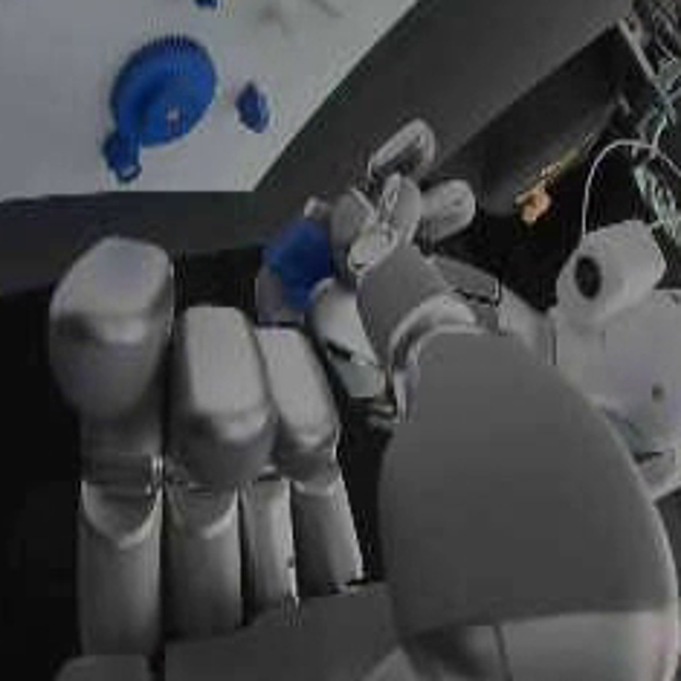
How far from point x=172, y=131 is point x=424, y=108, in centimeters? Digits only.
33.2
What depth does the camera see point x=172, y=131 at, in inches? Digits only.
7.9
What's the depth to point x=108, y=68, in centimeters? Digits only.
15.8
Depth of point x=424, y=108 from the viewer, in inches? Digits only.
17.2
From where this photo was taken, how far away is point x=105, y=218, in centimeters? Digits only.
25.9
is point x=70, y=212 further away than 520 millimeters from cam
no
